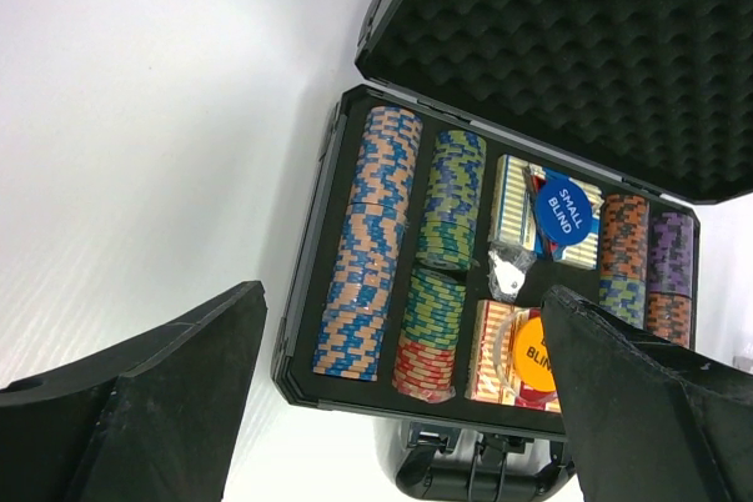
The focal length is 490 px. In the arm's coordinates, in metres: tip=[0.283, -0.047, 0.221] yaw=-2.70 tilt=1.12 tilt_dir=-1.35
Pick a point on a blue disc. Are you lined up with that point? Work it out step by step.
Blue disc: at (563, 212)
Going straight down, the gripper lands at: (297, 317)
Gap right in the picture ≈ 0.179 m
Gap up in the picture ≈ 0.075 m
Picture right, in the arm's axes = (cos(yaw), sin(yaw)) = (cos(-2.70), sin(-2.70)) = (-0.904, -0.427)
Picture up, in the arm's axes = (-sin(yaw), cos(yaw)) = (0.427, -0.904)
Move = gap right × picture right + gap up × picture up = 0.179 × (-0.904, -0.427) + 0.075 × (0.427, -0.904) = (-0.130, -0.144) m
Target = tip + move = (0.283, -0.047) + (-0.130, -0.144) = (0.153, -0.191) m
Length of the move = √((-0.130)² + (-0.144)²) = 0.194 m
Lined up (within 0.02 m)? 0.194 ≥ 0.02, so no
